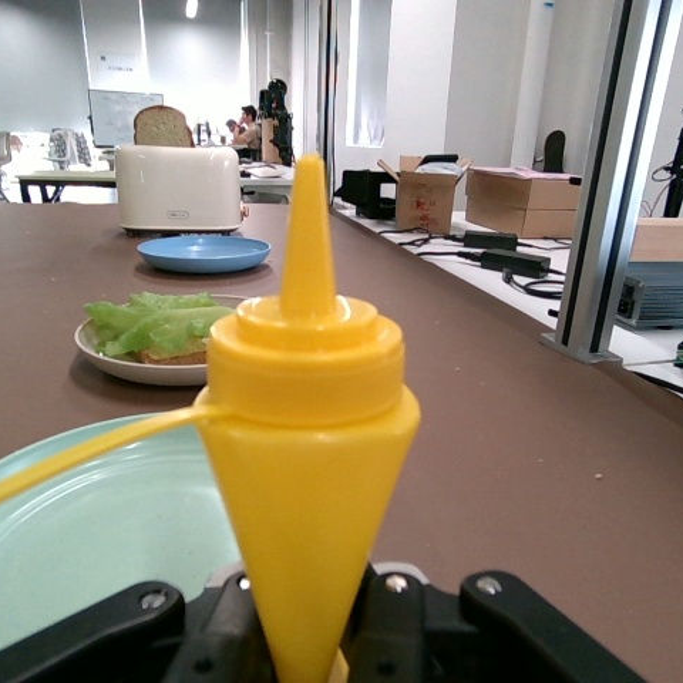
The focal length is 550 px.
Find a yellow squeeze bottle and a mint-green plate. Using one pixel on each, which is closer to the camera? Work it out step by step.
Yellow squeeze bottle: at (310, 416), depth ≈ 8.6 cm
Mint-green plate: at (137, 515), depth ≈ 27.7 cm
Depths: 8.6 < 27.7
Closer: yellow squeeze bottle
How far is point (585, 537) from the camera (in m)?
0.289
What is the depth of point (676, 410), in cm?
44.0
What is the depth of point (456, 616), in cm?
10.4
